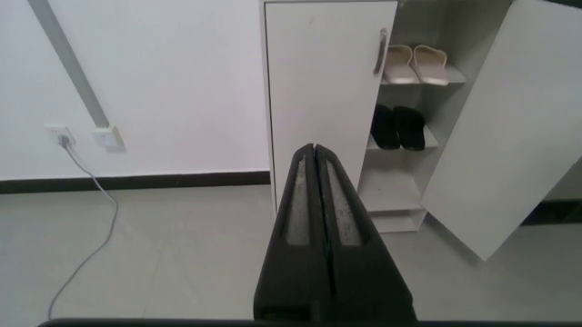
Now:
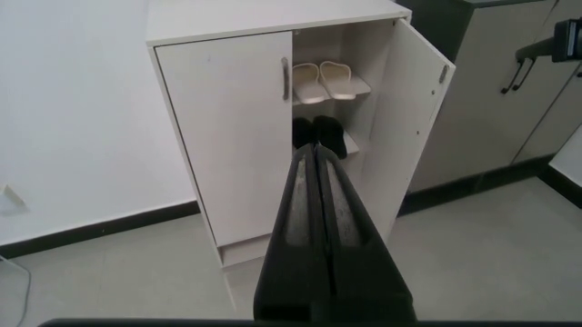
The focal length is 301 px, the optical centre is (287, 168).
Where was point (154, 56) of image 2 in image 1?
[262, 13]
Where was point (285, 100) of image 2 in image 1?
[375, 74]
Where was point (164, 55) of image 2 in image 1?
[271, 12]
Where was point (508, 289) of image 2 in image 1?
out of view
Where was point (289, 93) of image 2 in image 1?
[381, 68]
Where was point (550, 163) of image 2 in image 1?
out of view
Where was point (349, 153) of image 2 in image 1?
[427, 147]
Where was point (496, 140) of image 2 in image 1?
out of view
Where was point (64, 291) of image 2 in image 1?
[141, 226]
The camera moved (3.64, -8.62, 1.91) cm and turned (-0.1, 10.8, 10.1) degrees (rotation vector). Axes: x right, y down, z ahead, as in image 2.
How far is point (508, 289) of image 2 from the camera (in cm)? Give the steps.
Match in image 1: out of view, so can't triangulate
Depth ~ 109.9 cm
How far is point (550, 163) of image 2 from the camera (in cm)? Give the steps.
Match in image 1: out of view, so can't triangulate
Depth ~ 144.1 cm
